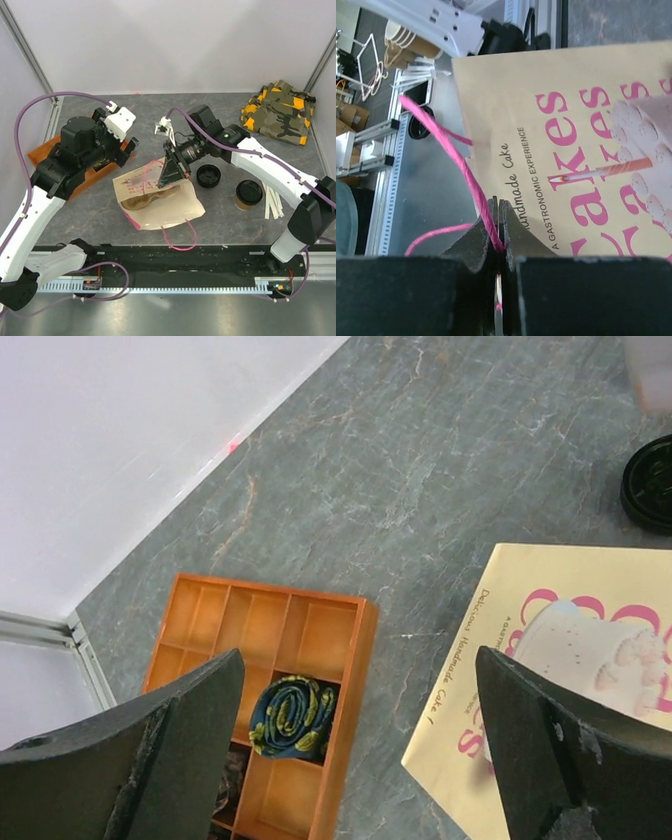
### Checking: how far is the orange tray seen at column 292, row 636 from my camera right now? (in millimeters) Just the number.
498

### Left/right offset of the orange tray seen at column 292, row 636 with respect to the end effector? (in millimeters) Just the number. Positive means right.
-78

